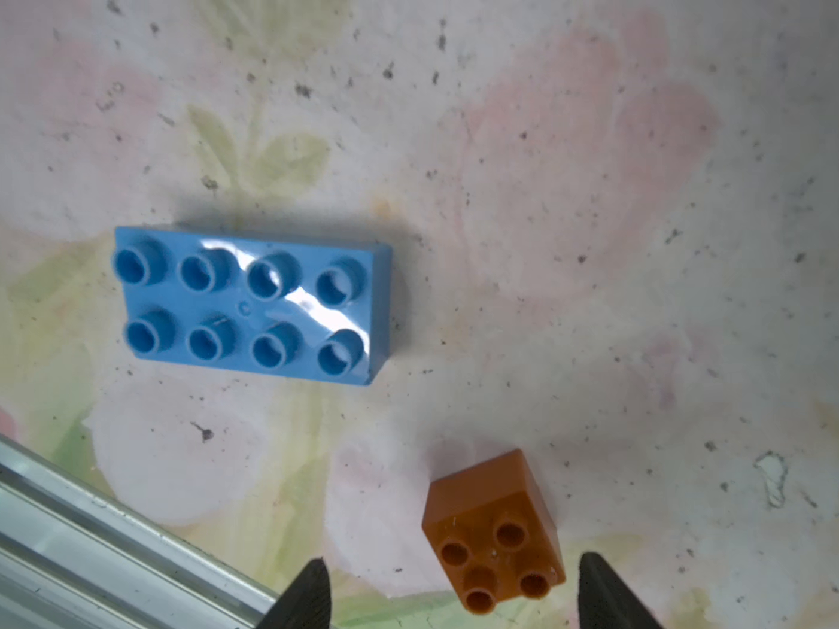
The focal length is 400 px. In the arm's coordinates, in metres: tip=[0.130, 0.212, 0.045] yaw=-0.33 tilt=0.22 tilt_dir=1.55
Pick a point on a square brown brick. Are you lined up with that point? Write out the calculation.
Square brown brick: at (494, 535)
Spot straight below the gripper: (455, 536)
Offset right in the picture ≈ 0.010 m
Offset up in the picture ≈ 0.002 m
Picture right, in the arm's axes = (cos(yaw), sin(yaw)) = (cos(-0.33), sin(-0.33)) = (0.946, -0.324)
Picture up, in the arm's axes = (-sin(yaw), cos(yaw)) = (0.324, 0.946)
Move = offset right * picture right + offset up * picture up = 0.010 * (0.946, -0.324) + 0.002 * (0.324, 0.946) = (0.010, -0.001) m
New position = tip + move = (0.130, 0.212) + (0.010, -0.001) = (0.140, 0.211) m
Distance to move = sqrt(0.010^2 + (-0.001)^2) = 0.010 m
Lined up (within 0.02 m)? 0.010 < 0.02, so yes
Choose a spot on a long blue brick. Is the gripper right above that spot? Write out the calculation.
Long blue brick: at (254, 301)
Spot straight below the gripper: (455, 536)
Offset right in the picture ≈ -0.049 m
Offset up in the picture ≈ 0.058 m
Picture right, in the arm's axes = (cos(yaw), sin(yaw)) = (cos(-0.33), sin(-0.33)) = (0.946, -0.324)
Picture up, in the arm's axes = (-sin(yaw), cos(yaw)) = (0.324, 0.946)
Move = offset right * picture right + offset up * picture up = -0.049 * (0.946, -0.324) + 0.058 * (0.324, 0.946) = (-0.028, 0.071) m
New position = tip + move = (0.130, 0.212) + (-0.028, 0.071) = (0.102, 0.283) m
Distance to move = sqrt((-0.028)^2 + 0.071^2) = 0.076 m
Lined up (within 0.02 m)? 0.076 >= 0.02, so no
